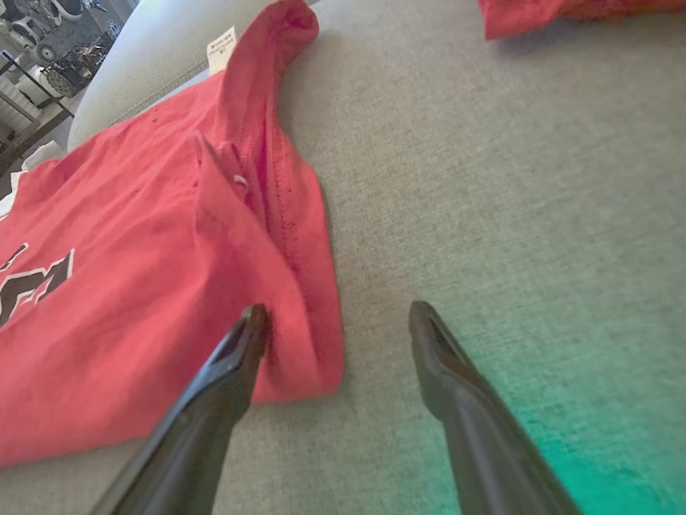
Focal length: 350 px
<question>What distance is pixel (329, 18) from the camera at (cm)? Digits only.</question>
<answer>23.9</answer>
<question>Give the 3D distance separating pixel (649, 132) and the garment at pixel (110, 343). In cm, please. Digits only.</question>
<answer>19.0</answer>
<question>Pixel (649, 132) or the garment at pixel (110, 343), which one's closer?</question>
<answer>pixel (649, 132)</answer>
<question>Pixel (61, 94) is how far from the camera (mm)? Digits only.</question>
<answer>2703</answer>
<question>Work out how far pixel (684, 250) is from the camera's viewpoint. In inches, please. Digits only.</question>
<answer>3.4</answer>
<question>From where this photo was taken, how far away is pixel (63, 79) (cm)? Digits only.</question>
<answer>261.2</answer>
